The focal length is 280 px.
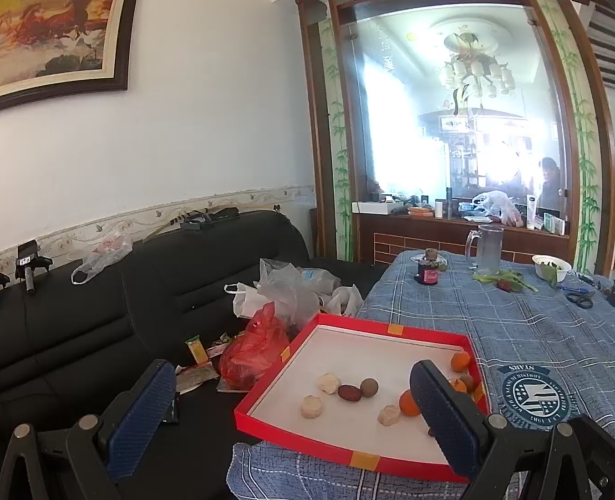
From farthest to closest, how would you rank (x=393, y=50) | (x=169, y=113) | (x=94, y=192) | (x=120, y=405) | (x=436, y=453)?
1. (x=393, y=50)
2. (x=169, y=113)
3. (x=94, y=192)
4. (x=436, y=453)
5. (x=120, y=405)

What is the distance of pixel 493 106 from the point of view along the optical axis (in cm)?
108.1

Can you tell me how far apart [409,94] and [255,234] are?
1183 millimetres

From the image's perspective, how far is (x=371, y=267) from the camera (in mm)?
1510

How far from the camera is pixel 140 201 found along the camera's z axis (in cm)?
107.9

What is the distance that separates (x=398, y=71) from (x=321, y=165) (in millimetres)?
777

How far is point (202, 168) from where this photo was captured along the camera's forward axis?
132.6cm

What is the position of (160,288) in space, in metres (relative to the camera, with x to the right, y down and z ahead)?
(-0.537, 0.132, 0.919)

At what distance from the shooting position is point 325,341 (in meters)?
0.423

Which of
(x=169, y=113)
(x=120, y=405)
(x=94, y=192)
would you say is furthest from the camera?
(x=169, y=113)

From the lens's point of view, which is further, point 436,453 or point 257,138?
point 257,138

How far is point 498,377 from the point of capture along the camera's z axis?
1.004ft

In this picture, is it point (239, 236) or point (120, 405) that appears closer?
point (120, 405)

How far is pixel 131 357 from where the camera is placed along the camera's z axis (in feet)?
2.462

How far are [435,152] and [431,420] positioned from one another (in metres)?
1.597

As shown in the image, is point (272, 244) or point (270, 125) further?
point (270, 125)

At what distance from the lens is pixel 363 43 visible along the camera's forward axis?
1.419 meters

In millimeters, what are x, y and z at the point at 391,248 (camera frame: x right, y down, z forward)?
(454, -14, 1483)

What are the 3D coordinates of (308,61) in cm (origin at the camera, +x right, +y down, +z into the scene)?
(2.2, -122.1, 151.6)

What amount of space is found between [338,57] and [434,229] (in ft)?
3.873

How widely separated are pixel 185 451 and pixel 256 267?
88.4 centimetres

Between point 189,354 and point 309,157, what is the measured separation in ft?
5.156

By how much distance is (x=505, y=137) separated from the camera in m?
1.093
